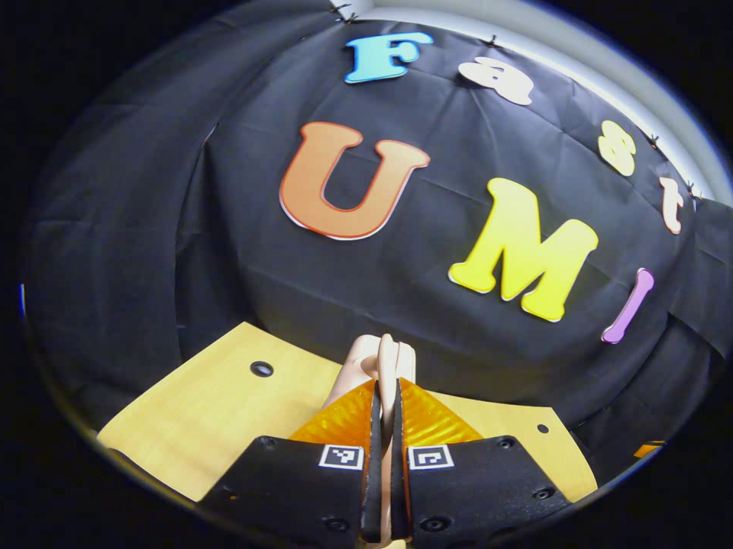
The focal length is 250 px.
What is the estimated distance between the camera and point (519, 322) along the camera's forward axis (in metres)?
0.484

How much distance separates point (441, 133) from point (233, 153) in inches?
19.99

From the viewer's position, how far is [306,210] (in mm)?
504

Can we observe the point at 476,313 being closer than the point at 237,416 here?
No

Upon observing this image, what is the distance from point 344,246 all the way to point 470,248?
266 mm

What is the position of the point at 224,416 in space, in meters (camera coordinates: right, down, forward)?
(-0.252, 0.269, 0.290)

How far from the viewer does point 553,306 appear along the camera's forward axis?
459 millimetres

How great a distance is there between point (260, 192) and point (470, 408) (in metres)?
0.822

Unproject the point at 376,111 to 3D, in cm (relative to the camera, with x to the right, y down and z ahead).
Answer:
(0.9, -42.7, 44.0)

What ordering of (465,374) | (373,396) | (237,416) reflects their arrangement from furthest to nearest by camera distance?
(465,374) → (237,416) → (373,396)

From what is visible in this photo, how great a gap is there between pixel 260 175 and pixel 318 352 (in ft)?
1.687

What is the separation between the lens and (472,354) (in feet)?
1.711

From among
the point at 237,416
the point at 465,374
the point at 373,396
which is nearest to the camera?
the point at 373,396

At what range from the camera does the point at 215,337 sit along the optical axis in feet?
2.078

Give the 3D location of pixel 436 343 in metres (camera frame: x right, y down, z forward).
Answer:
(0.161, 0.184, 0.528)

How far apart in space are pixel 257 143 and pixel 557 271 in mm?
801

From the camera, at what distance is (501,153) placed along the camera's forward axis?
0.418 meters

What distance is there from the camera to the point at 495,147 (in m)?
0.418

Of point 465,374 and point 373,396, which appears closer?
point 373,396

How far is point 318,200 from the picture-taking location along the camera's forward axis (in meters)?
0.496

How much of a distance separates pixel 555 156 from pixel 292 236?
2.221ft

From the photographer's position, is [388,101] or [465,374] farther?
[465,374]

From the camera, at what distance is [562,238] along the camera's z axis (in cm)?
42.2
